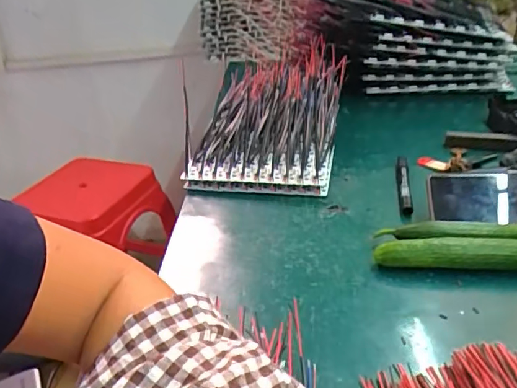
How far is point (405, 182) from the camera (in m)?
0.643
